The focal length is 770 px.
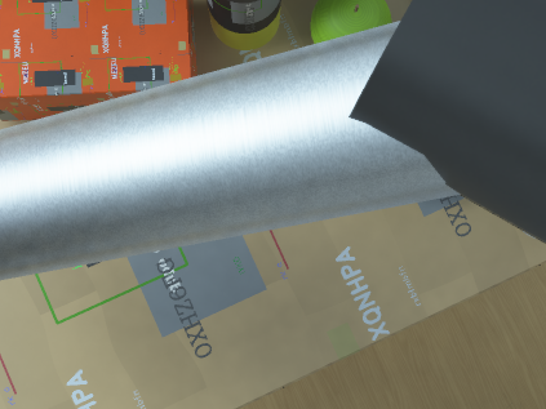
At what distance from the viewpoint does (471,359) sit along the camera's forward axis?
125.8 cm

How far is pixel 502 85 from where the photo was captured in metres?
0.22

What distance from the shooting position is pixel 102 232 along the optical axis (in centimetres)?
30.0

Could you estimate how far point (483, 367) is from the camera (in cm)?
125.6

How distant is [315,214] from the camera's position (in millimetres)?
280

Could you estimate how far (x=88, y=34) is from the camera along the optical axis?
596 mm

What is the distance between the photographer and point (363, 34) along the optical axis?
26.7 centimetres

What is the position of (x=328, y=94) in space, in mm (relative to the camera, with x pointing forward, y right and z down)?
(255, 18, -36)

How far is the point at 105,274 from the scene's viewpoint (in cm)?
63.8

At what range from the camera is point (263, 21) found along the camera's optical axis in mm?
612
